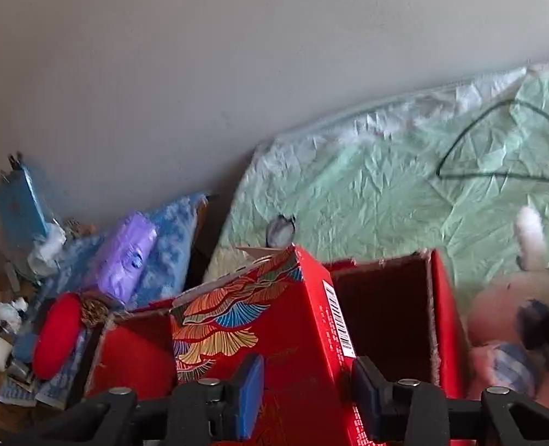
[request] When you look at this picture and think about how far things are from the camera, which would you say is nearer, the surface at (372,341) or the surface at (457,110)?
[reply] The surface at (372,341), I think.
[request] How far from the camera would you say the surface at (17,19) is?
[reply] The depth is 604 mm.
[request] Say the depth of the surface at (293,287).
[reply] Somewhere near 153 mm.
[request] For this image, determine the depth of the surface at (62,227).
[reply] Depth: 967 mm.
